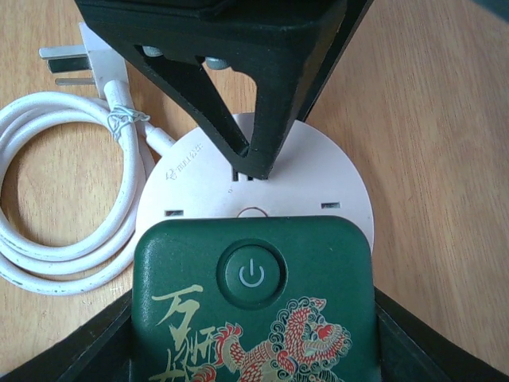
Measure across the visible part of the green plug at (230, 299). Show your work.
Physical size: about 5.5 cm
Opposite edges: (133, 299), (374, 299)
Size in the image = 374 - 133 = 241 px
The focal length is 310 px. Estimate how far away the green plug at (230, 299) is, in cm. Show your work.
Depth = focal length * physical size / size in the image = 310 * 5.5 / 241 = 7.1 cm
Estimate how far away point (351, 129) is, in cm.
16.5
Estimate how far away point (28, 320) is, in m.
0.161
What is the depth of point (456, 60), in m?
0.167
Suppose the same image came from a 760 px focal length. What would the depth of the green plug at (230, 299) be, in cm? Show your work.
Depth = focal length * physical size / size in the image = 760 * 5.5 / 241 = 17.3 cm
